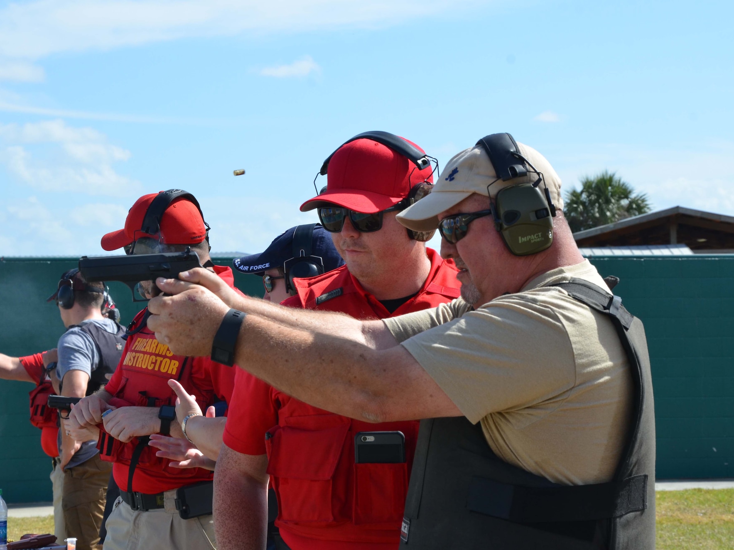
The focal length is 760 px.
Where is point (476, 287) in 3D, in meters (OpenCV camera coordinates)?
(0.29, 0.03, 1.99)

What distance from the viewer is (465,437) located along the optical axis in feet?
5.81

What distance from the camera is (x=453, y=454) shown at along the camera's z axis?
70.7 inches

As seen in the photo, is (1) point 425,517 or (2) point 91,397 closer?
(1) point 425,517

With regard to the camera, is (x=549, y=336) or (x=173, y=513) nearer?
(x=549, y=336)

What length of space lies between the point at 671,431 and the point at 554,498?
845cm

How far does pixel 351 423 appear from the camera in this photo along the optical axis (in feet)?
7.48

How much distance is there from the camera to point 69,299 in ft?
18.0

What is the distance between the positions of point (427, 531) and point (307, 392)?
0.46 metres

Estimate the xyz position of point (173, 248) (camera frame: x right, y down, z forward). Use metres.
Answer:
(-0.92, -0.13, 3.61)

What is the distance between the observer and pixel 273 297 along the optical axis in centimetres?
429

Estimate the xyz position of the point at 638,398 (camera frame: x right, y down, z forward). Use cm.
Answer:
(61, 28, 171)

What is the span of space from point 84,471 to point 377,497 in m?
3.79

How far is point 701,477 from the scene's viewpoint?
9.36 metres

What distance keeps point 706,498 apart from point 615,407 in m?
7.60

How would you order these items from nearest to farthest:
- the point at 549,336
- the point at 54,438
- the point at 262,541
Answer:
1. the point at 549,336
2. the point at 262,541
3. the point at 54,438

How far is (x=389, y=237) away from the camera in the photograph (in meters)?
2.56

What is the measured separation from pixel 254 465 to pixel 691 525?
6.24 m

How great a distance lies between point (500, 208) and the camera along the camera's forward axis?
1863mm

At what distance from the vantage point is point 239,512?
2.51 metres

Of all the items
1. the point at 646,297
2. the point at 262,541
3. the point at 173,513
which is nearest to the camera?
the point at 262,541

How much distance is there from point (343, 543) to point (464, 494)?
0.62 metres

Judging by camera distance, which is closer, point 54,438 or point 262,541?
point 262,541
